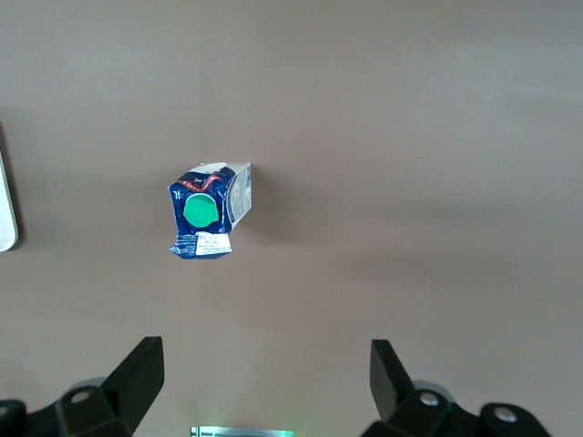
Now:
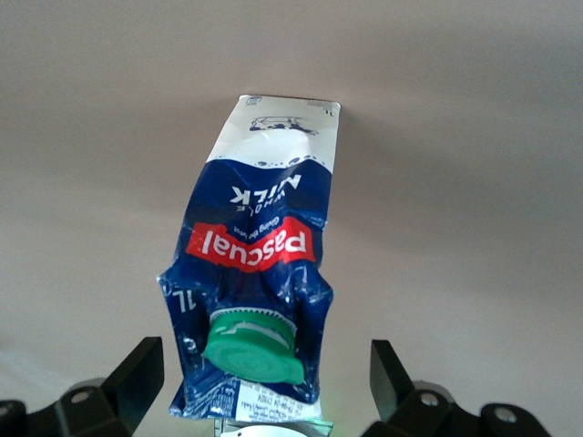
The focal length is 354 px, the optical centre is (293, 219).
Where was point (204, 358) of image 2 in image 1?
[183, 217]
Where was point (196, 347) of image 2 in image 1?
[180, 213]
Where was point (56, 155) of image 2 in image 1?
[98, 208]
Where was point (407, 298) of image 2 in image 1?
[315, 283]
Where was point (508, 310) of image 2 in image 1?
[379, 283]
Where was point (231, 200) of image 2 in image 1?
[194, 177]
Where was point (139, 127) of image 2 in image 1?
[148, 186]
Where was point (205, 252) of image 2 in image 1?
[184, 183]
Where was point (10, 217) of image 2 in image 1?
[59, 255]
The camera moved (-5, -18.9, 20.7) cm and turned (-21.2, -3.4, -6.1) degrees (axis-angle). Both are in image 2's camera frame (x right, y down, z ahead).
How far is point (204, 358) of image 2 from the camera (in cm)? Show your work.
Match in image 1: (183, 217)
Lens distortion: small
Without the rotation = (183, 217) rotated by (21.2, 3.4, 6.1) degrees = (206, 69)
Disparity in y = 69 − 358 = -289 px
Pixels from centre = 69 − 219 = -150 px
Depth = (focal length × move down − pixels from centre × move ahead) / disparity = (354 × (-18.9) − (-150) × 20.7) / (-289) = (-6690.6 − (-3105)) / (-289) = -3585.6 / (-289) = 12.4 cm
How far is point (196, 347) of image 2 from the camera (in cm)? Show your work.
Match in image 1: (180, 213)
Lens distortion: small
Without the rotation = (180, 213) rotated by (21.2, 3.4, 6.1) degrees = (203, 64)
Disparity in y = 64 − 347 = -283 px
Pixels from centre = 64 − 219 = -155 px
Depth = (focal length × move down − pixels from centre × move ahead) / disparity = (354 × (-18.9) − (-155) × 20.7) / (-283) = (-6690.6 − (-3208.5)) / (-283) = -3482.1 / (-283) = 12.3 cm
